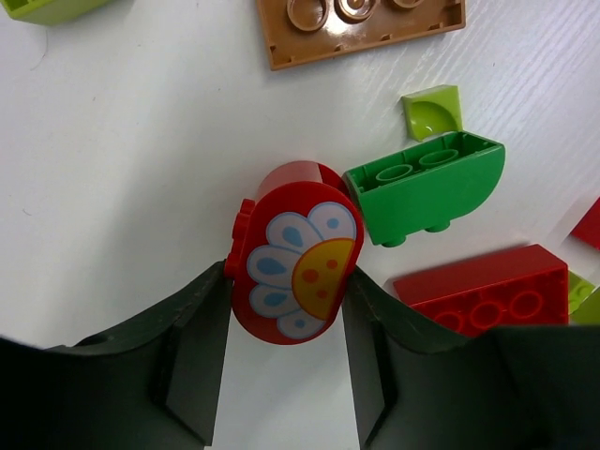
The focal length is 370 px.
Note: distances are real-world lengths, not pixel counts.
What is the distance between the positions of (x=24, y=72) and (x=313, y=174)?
10.8cm

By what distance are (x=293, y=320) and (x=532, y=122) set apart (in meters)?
0.12

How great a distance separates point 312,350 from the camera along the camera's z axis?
17.7cm

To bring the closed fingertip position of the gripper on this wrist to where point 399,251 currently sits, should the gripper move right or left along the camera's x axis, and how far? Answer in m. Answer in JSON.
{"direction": "right", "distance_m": 0.048}

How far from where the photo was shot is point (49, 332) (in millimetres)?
170

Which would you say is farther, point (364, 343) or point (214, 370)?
point (214, 370)

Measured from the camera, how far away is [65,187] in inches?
5.66

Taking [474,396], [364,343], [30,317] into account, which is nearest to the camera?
[474,396]

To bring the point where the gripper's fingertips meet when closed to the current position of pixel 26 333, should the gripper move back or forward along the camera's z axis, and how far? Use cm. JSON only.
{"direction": "forward", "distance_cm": 2.1}

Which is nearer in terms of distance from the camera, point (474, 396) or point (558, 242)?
point (474, 396)

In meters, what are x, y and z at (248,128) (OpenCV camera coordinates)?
(-0.020, -0.036, 0.137)

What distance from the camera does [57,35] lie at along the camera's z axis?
0.12m

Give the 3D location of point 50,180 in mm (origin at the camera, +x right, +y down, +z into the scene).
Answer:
(-99, -18, 142)

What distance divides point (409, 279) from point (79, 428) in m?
0.13

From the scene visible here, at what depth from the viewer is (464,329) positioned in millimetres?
151

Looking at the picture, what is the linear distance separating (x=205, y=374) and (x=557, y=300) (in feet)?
0.45

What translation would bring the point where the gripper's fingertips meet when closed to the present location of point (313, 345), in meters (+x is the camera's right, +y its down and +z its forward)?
(0.012, 0.039, 0.027)

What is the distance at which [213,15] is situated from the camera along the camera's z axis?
122 mm

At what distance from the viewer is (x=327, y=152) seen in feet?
0.46

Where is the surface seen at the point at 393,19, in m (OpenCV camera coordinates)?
(0.029, -0.066, 0.117)

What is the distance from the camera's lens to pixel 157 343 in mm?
72

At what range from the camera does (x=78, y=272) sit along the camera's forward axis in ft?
0.52

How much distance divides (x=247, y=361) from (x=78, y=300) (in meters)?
0.08

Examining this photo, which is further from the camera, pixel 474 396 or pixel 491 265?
pixel 491 265

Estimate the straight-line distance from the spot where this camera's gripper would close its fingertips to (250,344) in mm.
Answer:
50

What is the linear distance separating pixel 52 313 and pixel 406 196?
163mm

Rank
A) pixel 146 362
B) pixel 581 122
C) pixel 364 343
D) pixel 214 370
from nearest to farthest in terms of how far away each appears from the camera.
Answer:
pixel 146 362 < pixel 364 343 < pixel 214 370 < pixel 581 122
